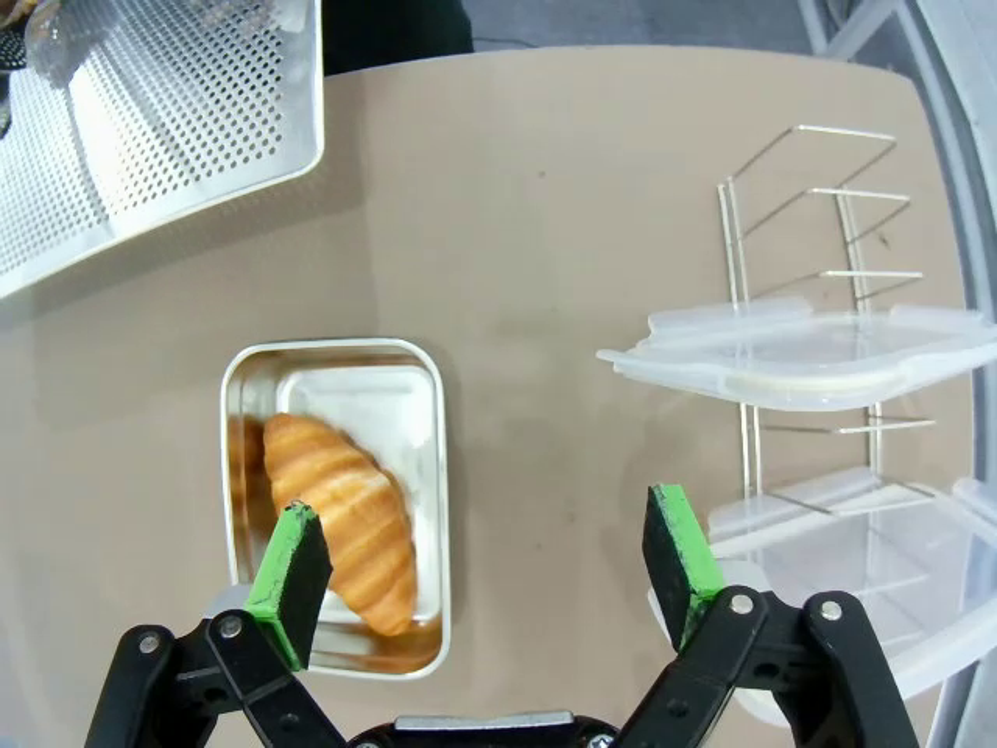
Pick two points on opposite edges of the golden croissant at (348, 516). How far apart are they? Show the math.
Real size ≈ 14.1 cm
Edges: (280, 415), (413, 611)
Size in the image = √((413 − 280)² + (611 − 415)²) = 237 px
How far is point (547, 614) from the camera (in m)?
0.330
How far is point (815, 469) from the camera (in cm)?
31.7
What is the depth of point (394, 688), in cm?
33.7
